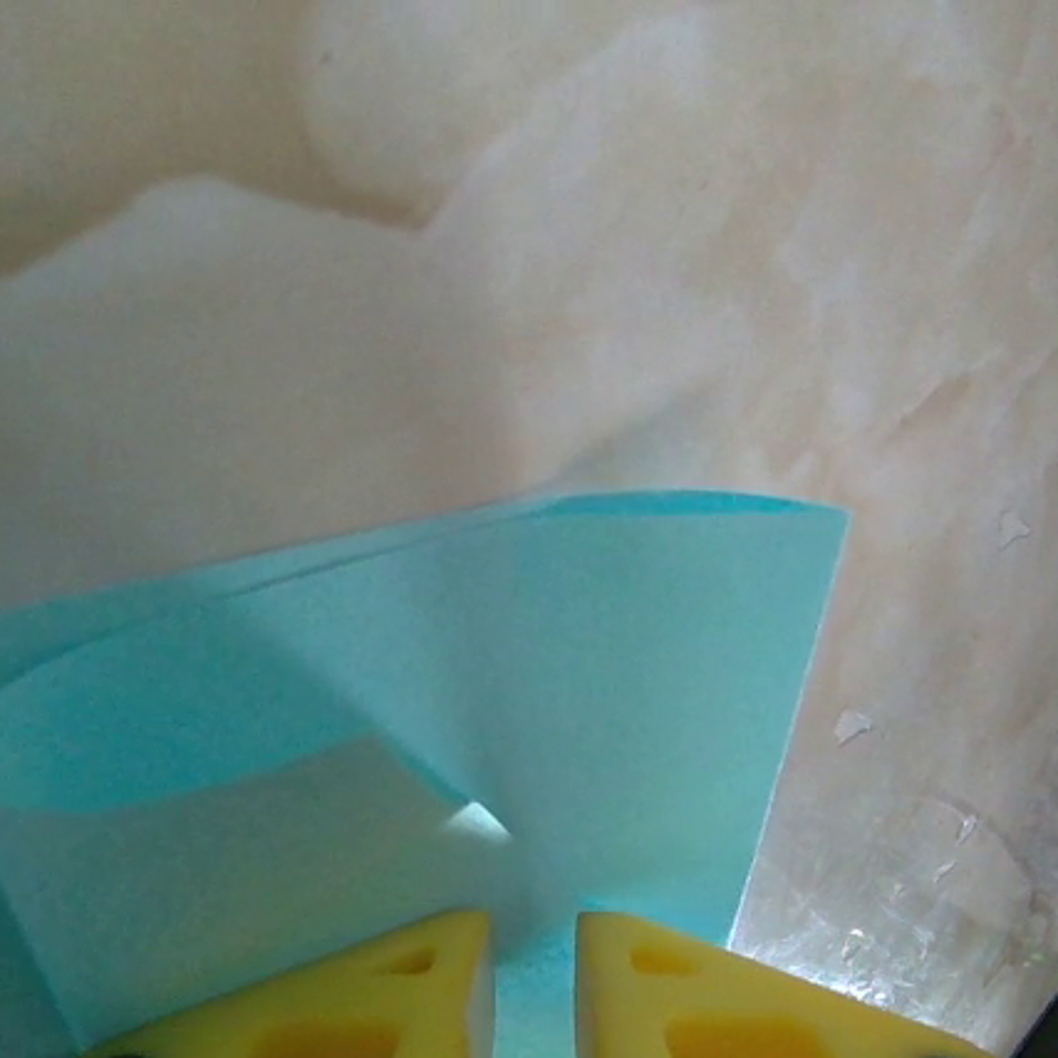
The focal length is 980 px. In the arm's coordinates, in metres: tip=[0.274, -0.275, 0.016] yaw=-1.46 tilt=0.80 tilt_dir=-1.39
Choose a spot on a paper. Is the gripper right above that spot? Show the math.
Paper: at (226, 774)
Going straight down, the gripper lands at: (508, 943)
Gap right in the picture ≈ -0.026 m
Gap up in the picture ≈ 0.031 m
Picture right, in the arm's axes = (cos(yaw), sin(yaw)) = (cos(-1.46), sin(-1.46)) = (0.111, -0.994)
Picture up, in the arm's axes = (-sin(yaw), cos(yaw)) = (0.994, 0.111)
Move = gap right × picture right + gap up × picture up = -0.026 × (0.111, -0.994) + 0.031 × (0.994, 0.111) = (0.028, 0.029) m
Goal = tip + move = (0.274, -0.275) + (0.028, 0.029) = (0.302, -0.246) m
Distance to move = √(0.028² + 0.029²) = 0.040 m
Lined up (within 0.02 m)? 0.040 ≥ 0.02, so no
